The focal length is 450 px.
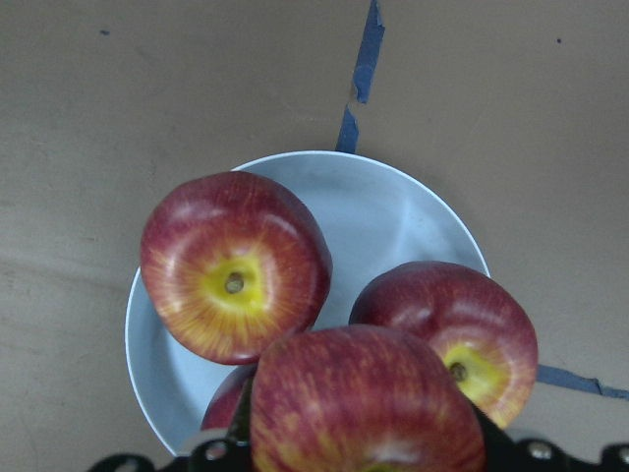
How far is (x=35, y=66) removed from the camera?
0.721 ft

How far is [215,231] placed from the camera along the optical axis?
0.163m

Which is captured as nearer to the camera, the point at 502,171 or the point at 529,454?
the point at 529,454

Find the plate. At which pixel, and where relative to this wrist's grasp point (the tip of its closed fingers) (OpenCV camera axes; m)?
[393,201], offset (0.026, -0.076, 0.068)

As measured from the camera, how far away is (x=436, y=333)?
0.175 m

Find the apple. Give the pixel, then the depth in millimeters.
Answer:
[364,398], 106 millimeters

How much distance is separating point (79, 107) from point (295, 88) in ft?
0.351

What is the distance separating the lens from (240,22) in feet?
0.733

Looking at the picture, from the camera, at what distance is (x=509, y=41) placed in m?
0.233

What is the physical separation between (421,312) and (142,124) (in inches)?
6.35

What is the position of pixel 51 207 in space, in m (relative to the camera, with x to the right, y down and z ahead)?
(-0.135, -0.013, 0.228)

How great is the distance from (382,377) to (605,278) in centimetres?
20.2

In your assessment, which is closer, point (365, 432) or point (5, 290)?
point (365, 432)

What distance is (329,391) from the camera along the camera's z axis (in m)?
0.108

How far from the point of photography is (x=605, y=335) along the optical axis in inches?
10.08

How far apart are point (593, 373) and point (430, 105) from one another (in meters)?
0.178

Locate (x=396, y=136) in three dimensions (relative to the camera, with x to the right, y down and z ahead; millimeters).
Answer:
(39, -50, 235)

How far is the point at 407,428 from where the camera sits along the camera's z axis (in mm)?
104

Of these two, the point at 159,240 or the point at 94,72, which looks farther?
the point at 94,72
